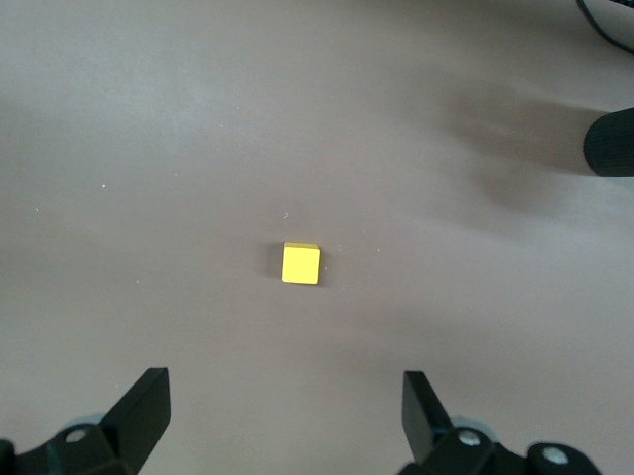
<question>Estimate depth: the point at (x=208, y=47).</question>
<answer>Around 54.9 cm</answer>
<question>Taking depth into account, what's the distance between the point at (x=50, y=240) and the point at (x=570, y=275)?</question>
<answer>Around 79.0 cm</answer>
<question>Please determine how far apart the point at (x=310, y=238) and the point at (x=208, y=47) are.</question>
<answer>Around 30.3 cm</answer>
